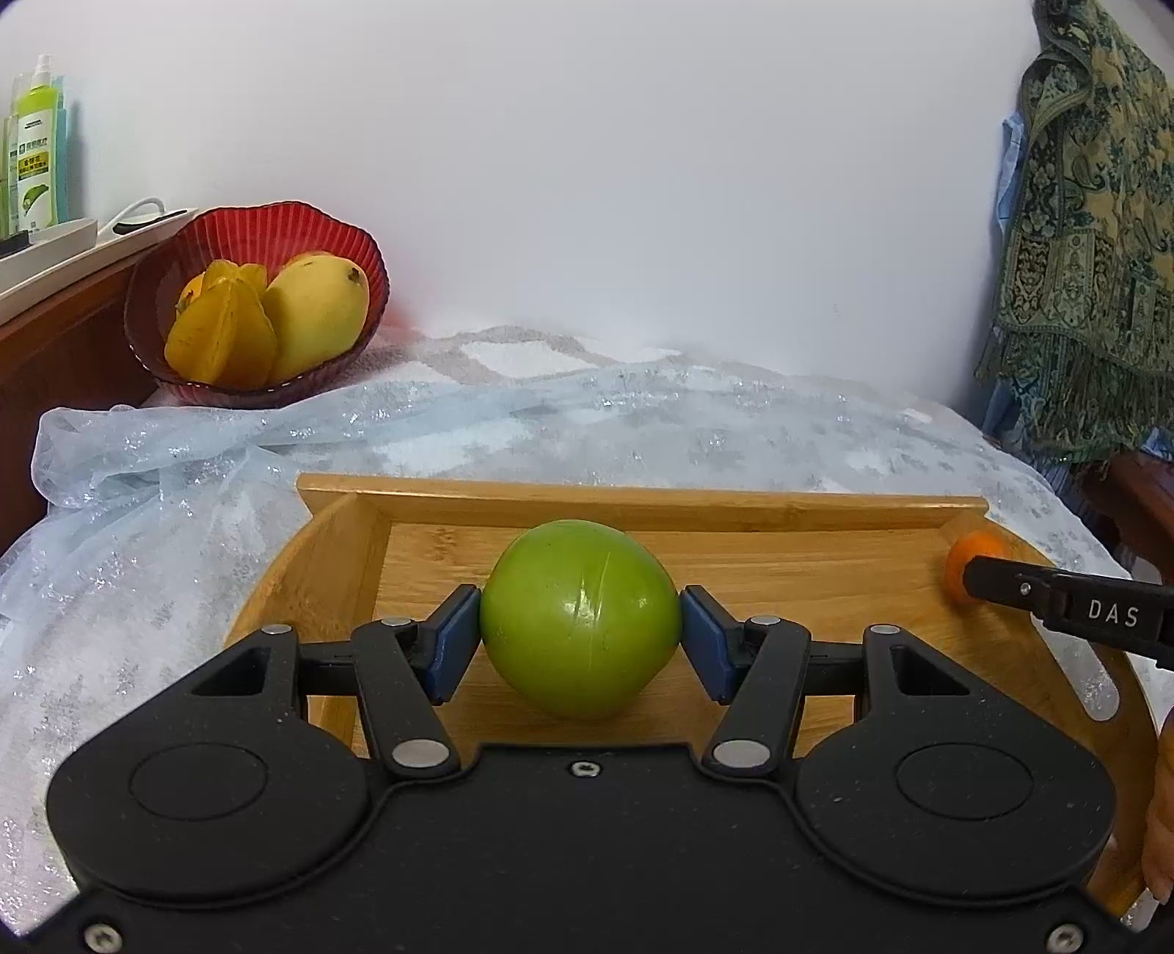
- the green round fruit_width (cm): 5.1
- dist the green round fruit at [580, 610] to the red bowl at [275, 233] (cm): 45.6
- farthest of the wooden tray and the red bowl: red bowl
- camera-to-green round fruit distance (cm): 12.7
